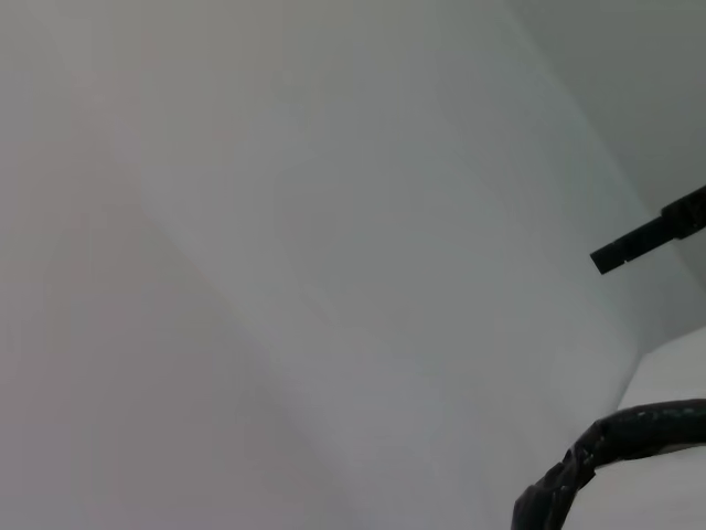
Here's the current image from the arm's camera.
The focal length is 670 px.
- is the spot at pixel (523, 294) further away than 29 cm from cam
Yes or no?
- Yes.
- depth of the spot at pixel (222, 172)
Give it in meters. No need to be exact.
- That's 0.49 m.
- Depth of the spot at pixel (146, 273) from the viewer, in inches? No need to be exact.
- I'd say 16 in.
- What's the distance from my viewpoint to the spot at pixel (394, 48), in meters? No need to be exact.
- It's 0.72 m away.
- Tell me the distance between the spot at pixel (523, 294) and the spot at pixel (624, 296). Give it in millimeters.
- ~223 mm
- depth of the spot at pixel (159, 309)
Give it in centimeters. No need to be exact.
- I'd estimate 41 cm.
